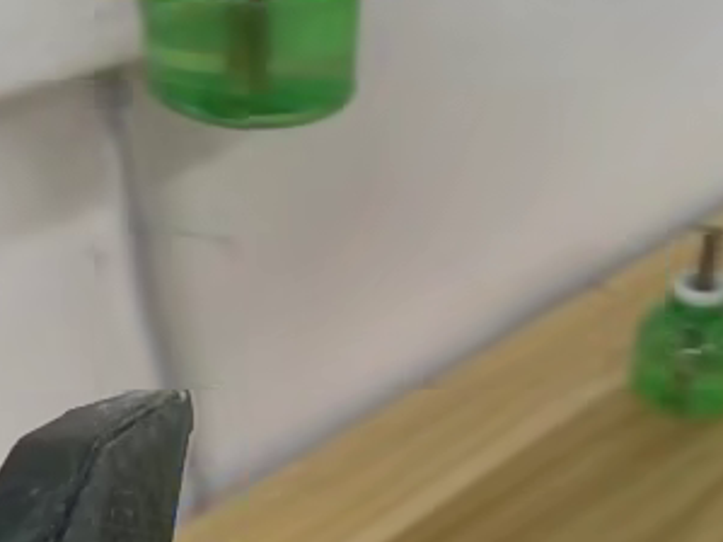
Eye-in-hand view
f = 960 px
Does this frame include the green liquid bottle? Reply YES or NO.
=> YES.
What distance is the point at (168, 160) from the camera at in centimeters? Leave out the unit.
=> 26.6
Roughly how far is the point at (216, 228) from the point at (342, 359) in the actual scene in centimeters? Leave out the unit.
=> 8.6
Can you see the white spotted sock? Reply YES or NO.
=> NO.
